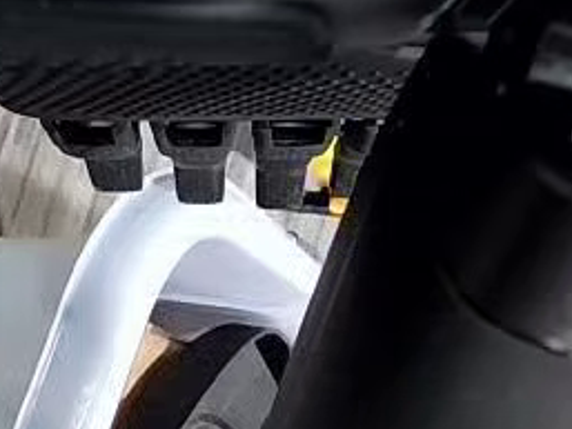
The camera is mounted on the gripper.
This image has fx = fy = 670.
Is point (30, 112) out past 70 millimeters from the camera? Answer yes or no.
yes
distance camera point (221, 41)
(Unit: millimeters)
about 62 millimeters
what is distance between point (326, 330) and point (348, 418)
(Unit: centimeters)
about 0.9 centimeters
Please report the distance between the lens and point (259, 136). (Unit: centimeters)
about 14.6 centimeters
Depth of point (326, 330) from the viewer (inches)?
about 2.6 inches
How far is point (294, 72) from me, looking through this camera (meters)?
about 0.083 meters
